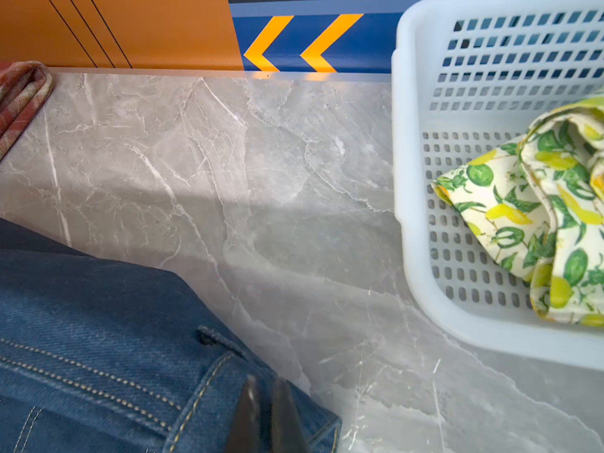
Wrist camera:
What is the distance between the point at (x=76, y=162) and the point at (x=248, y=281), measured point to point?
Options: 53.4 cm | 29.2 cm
29.2 cm

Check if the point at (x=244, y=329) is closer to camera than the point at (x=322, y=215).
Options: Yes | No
Yes

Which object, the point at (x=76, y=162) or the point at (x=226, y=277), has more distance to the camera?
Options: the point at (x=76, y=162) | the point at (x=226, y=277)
the point at (x=76, y=162)

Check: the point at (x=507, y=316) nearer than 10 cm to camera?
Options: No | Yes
No

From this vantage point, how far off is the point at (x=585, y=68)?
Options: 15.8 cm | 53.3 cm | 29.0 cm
29.0 cm

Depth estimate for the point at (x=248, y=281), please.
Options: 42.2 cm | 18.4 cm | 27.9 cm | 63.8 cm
27.9 cm

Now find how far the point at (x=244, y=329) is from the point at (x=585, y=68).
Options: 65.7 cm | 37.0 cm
37.0 cm

